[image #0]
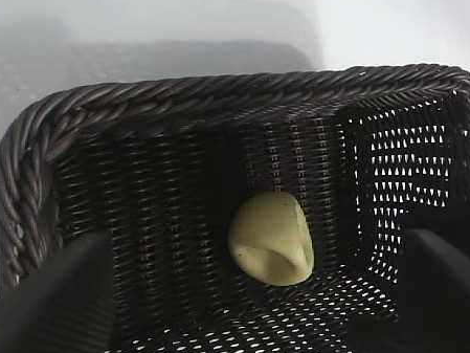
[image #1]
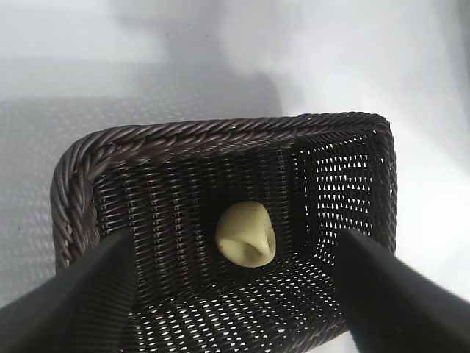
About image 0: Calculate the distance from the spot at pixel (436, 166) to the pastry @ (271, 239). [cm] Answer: 12.1 cm
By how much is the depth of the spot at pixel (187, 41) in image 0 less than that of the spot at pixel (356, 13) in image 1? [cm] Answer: 11.2 cm
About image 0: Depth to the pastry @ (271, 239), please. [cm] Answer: 34.0 cm
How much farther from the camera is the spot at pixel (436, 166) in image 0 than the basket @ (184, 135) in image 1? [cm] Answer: 11.3 cm
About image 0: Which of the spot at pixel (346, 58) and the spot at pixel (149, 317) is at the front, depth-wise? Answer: the spot at pixel (149, 317)
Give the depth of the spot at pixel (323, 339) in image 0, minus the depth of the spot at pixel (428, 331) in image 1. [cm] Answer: 26.8 cm
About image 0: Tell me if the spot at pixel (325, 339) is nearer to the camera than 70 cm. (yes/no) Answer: yes
